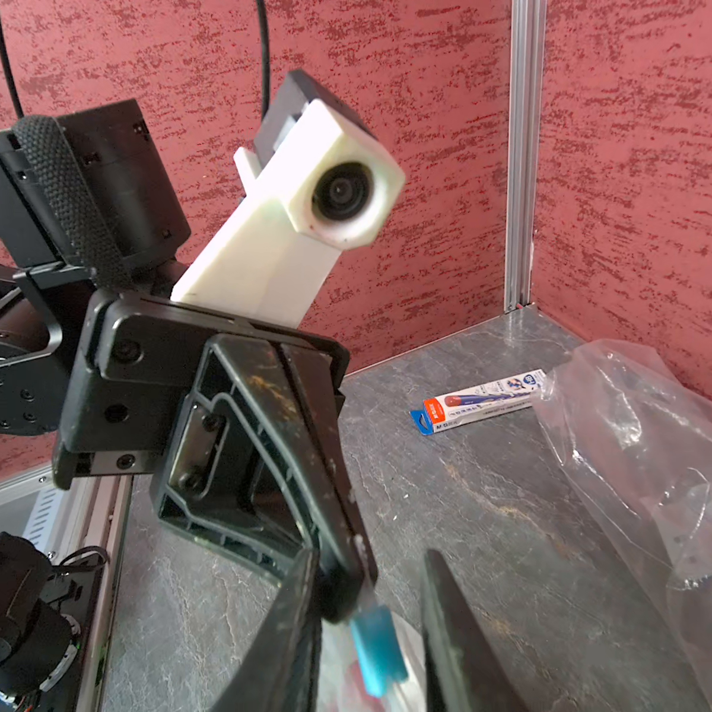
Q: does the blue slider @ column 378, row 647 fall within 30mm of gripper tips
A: Yep.
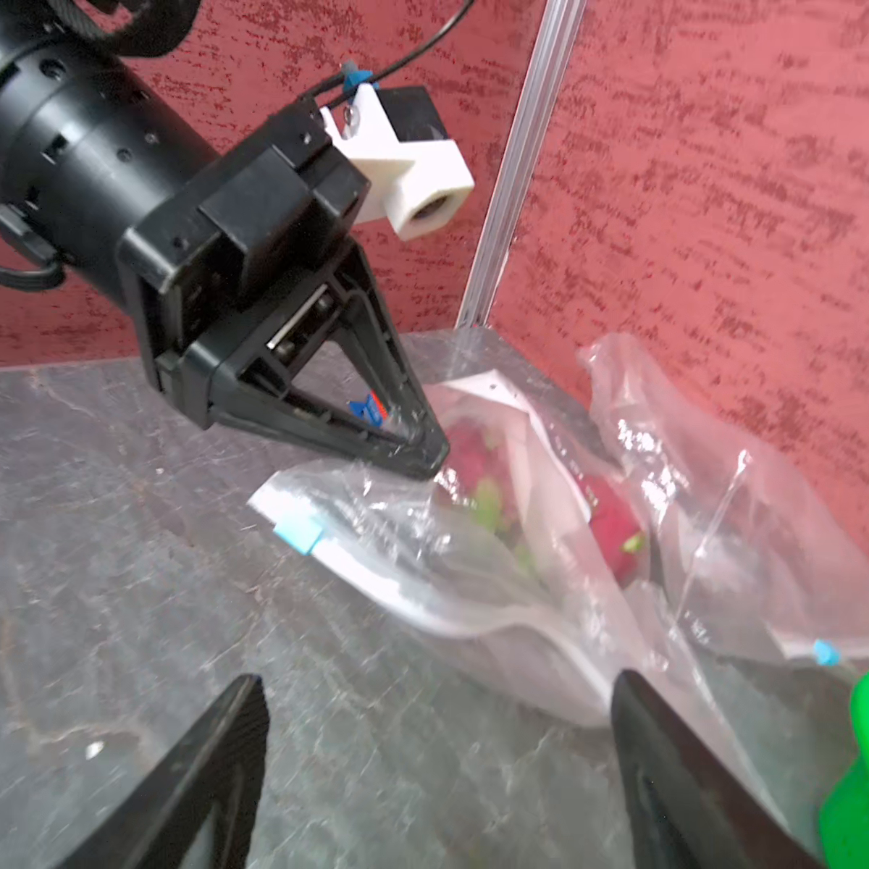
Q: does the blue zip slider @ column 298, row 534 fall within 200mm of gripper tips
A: Yep.
